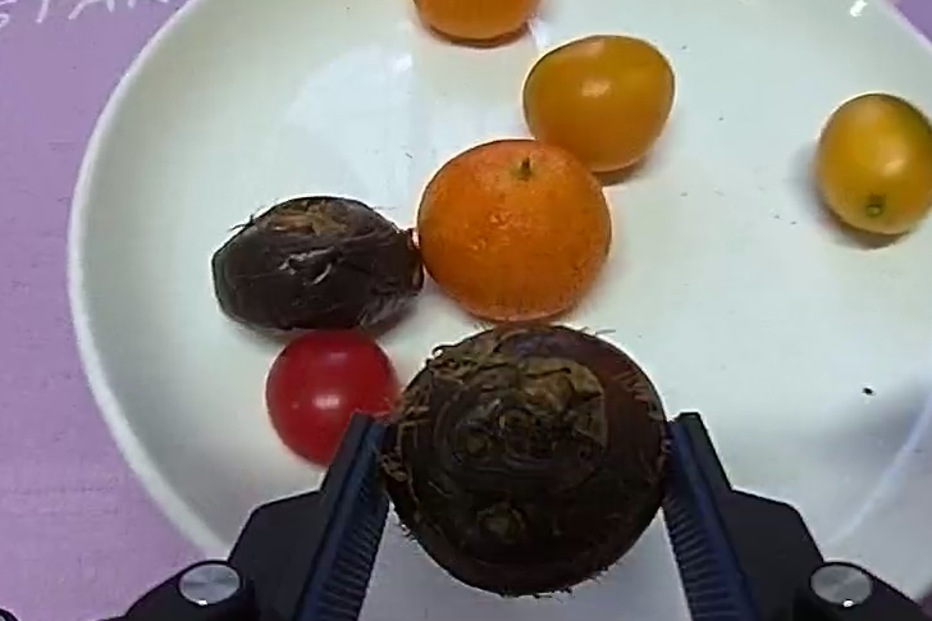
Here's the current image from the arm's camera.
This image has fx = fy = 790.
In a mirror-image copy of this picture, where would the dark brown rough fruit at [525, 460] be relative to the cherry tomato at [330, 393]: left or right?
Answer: left
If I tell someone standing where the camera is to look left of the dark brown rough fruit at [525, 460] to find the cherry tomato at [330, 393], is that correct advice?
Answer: yes
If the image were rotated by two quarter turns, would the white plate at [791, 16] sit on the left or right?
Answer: left
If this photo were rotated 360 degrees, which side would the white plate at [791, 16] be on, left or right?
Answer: right
